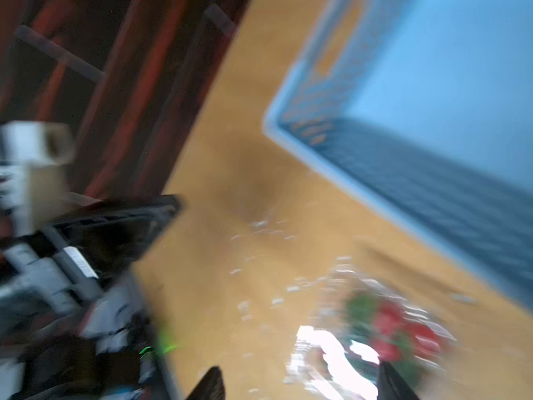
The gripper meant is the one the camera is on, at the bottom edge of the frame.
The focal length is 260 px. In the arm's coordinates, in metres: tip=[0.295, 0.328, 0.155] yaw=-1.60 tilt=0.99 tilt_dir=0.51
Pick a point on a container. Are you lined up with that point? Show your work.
Container: at (319, 353)
Where the gripper would land if lowered vertically: (409, 354)
Error right in the picture ~ -0.084 m
Error up in the picture ~ -0.004 m
Picture right, in the arm's axes = (cos(yaw), sin(yaw)) = (cos(-1.60), sin(-1.60)) = (-0.029, -1.000)
Picture up, in the arm's axes = (-sin(yaw), cos(yaw)) = (1.000, -0.029)
Move = error right * picture right + error up * picture up = -0.084 * (-0.029, -1.000) + (-0.004) * (1.000, -0.029) = (-0.002, 0.084) m
Goal = tip + move = (0.295, 0.328) + (-0.002, 0.084) = (0.293, 0.412) m
Distance to move = sqrt((-0.002)**2 + 0.084**2) = 0.084 m
Lined up (within 0.02 m)? 0.084 >= 0.02, so no
